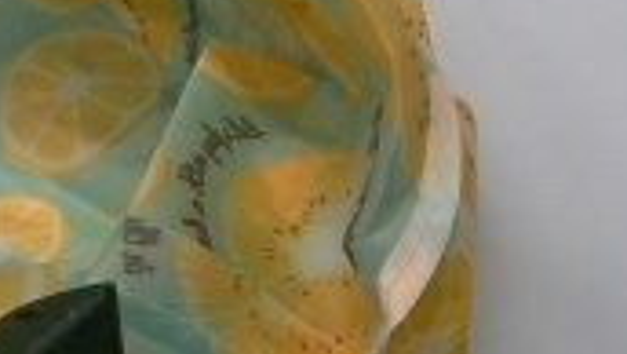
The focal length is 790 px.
I'm trying to tell which is farther from the camera, the surface at 563,49 or the surface at 351,169.
A. the surface at 351,169 B. the surface at 563,49
Answer: B.
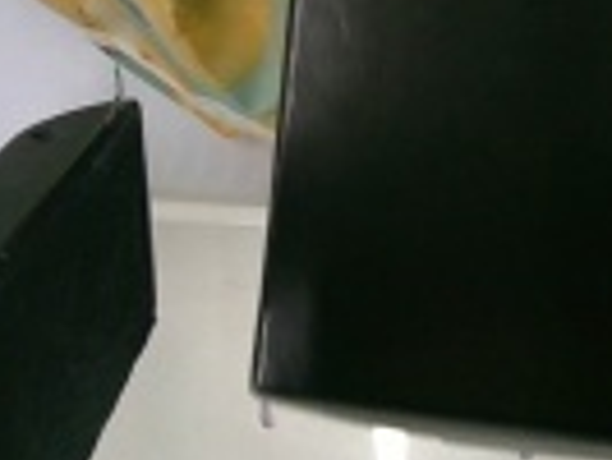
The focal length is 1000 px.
I'm trying to tell which is farther from the camera, the surface at 499,430 or the surface at 11,89.
A. the surface at 499,430 B. the surface at 11,89
Answer: B.
